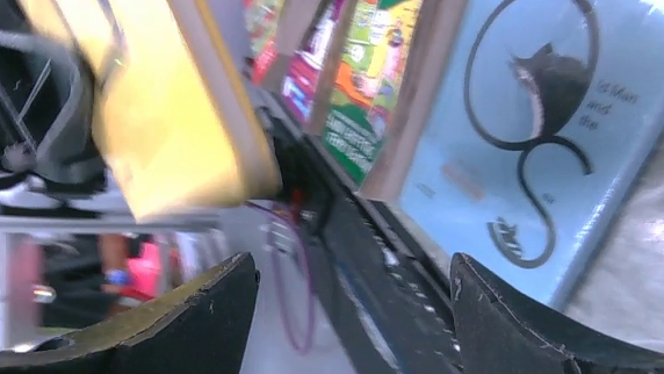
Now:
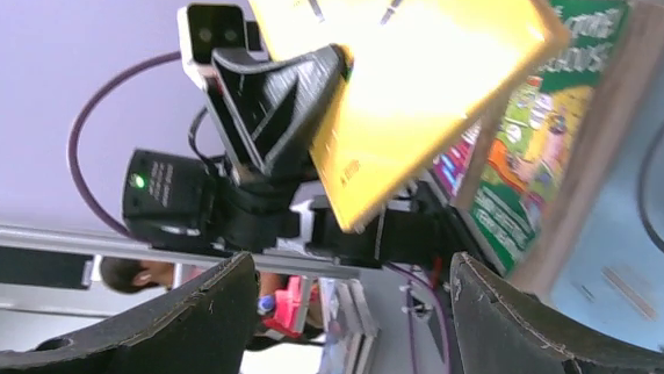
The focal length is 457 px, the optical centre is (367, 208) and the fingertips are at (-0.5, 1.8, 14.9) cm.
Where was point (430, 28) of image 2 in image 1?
out of view
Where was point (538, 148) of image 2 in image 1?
[379, 63]
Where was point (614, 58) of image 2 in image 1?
out of view
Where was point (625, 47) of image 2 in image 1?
out of view
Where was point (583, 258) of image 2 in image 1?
[423, 160]
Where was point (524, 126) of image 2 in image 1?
[365, 44]
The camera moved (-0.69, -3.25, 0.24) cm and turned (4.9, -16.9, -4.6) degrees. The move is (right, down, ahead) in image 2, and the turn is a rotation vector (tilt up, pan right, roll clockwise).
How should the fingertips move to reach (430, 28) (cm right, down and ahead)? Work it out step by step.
Match in image 1: out of view, so can't triangulate
Depth ≈ 17.0 cm
Right of the camera = (x - centre x) · depth / focal length = (430 - 367) · 17.0 / 457 = 2.3 cm
Down from the camera = (y - centre y) · depth / focal length = (28 - 208) · 17.0 / 457 = -6.7 cm
Offset = (right, down, depth) - fingertips = (2.3, -6.7, 17.0) - (-0.5, 1.8, 14.9) = (2.8, -8.5, 2.1) cm
Would the fingertips close on that exact spot? no
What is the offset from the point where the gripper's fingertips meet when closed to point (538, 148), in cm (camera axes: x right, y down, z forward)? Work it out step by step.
Match in image 1: (379, 63)
Lens distortion: small
With the camera's turn undone = (379, 63) rotated by (-4.9, 16.9, 4.6) degrees = (528, 105)
Parallax in y = 105 - 148 = -43 px
Pixels from centre = 105 - 208 = -103 px
Depth = (focal length · move down - pixels from centre · move ahead) / parallax = (457 · (-3.25) - (-103) · 0.24) / (-43) = (-1485.25 - (-24.72)) / (-43) = -1460.53 / (-43) = 34.0 cm
Right of the camera = (x - centre x) · depth / focal length = (538 - 367) · 34.0 / 457 = 12.7 cm
Down from the camera = (y - centre y) · depth / focal length = (148 - 208) · 34.0 / 457 = -4.5 cm
Offset = (right, down, depth) - fingertips = (12.7, -4.5, 34.0) - (-0.5, 1.8, 14.9) = (13.2, -6.3, 19.1) cm
Would the fingertips close on that exact spot? no
